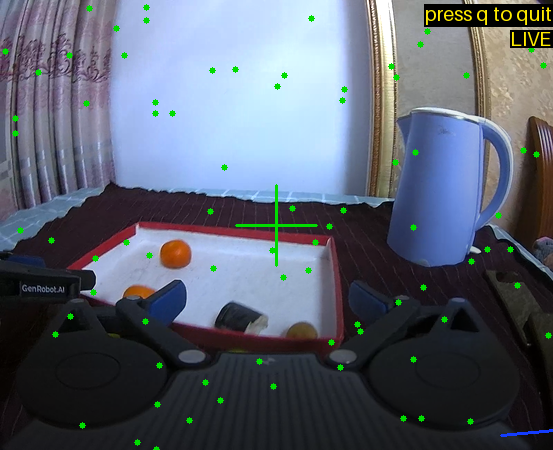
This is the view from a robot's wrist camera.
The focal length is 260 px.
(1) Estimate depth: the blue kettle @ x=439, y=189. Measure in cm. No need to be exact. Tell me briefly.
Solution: 30 centimetres or so.
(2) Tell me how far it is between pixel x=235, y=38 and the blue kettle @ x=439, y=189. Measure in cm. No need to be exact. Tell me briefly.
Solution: roughly 90 centimetres
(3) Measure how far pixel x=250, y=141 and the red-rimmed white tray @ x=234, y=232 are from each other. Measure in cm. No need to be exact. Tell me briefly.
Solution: Looks like 64 centimetres.
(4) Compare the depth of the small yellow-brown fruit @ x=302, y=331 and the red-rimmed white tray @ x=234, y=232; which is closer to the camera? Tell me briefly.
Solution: The small yellow-brown fruit is closer to the camera.
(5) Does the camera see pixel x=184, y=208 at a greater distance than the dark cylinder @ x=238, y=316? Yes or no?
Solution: yes
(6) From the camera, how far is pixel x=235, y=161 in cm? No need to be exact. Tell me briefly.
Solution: Roughly 97 centimetres from the viewpoint.
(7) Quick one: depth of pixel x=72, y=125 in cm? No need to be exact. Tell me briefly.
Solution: Somewhere near 90 centimetres.
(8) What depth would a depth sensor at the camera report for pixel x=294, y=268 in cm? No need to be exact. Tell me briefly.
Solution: Somewhere near 34 centimetres.
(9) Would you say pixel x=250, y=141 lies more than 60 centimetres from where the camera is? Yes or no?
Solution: yes
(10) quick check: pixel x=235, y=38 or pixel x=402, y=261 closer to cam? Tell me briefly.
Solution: Pixel x=402, y=261 sits closer.
